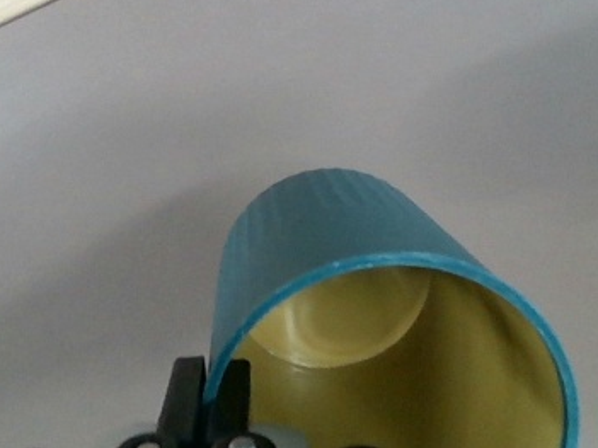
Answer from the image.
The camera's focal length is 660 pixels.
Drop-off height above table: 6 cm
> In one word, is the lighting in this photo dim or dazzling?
Dim
> If I'm looking through this camera, how far away is the surface at x=24, y=241? Roughly is fine.
39 cm
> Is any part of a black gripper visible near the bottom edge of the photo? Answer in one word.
Yes
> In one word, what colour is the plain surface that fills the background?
Grey
> Of the surface at x=373, y=256 and the surface at x=552, y=121, which sits deeper in the scene?
the surface at x=552, y=121
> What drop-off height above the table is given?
The drop-off height given is 6 cm.
> Farther one, the surface at x=123, y=128 or the cup seen at x=385, y=329?
the surface at x=123, y=128
> Find the distance between the surface at x=40, y=419 and the camera. Roughly is fine.
44 cm
